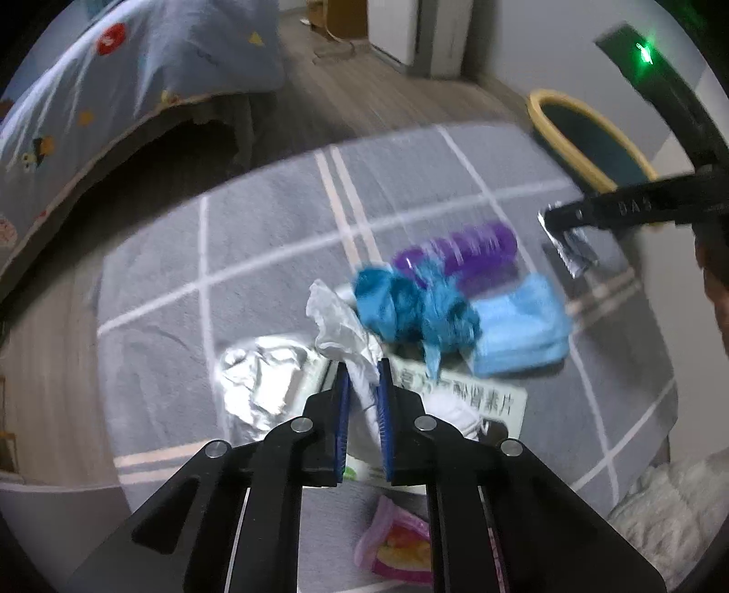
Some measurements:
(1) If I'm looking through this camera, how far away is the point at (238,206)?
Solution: 217 mm
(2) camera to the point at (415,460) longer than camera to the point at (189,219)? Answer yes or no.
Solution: No
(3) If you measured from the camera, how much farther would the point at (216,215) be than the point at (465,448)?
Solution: 150 mm
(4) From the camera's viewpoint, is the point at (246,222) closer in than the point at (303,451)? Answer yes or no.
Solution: No
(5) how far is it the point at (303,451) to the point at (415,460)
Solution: 31 mm
